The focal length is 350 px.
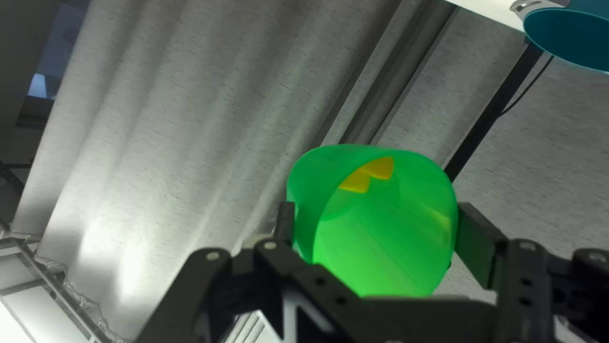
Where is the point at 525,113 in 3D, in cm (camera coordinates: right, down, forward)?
(61.7, -16.5, 97.9)

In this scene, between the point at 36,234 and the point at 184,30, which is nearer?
the point at 184,30

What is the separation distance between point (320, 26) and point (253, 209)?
2.264 feet

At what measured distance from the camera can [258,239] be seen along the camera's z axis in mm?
125

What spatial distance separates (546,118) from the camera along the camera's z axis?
3.141 ft

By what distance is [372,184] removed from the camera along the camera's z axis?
0.696 ft

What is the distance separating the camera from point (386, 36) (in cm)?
109.3

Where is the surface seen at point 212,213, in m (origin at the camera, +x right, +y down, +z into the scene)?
(-0.366, 0.160, 1.371)

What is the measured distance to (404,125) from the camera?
3.471ft

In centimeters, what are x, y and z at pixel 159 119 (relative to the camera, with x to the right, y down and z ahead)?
(-61.5, -22.3, 146.8)

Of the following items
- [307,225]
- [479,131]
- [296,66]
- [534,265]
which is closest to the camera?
[534,265]

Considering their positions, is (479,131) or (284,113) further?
(284,113)

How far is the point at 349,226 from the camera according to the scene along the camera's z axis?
0.701ft

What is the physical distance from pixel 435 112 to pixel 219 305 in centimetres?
102.9

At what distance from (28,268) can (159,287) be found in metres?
0.924

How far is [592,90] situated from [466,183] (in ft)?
1.275

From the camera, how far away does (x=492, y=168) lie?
40.64 inches

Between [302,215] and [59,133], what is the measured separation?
201.3cm

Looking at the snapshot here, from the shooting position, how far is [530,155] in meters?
0.983

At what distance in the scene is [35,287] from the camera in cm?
180.4

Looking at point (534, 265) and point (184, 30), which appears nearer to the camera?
point (534, 265)

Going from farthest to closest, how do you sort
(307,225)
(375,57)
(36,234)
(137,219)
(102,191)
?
(36,234)
(102,191)
(137,219)
(375,57)
(307,225)

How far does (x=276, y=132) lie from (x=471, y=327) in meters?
1.201
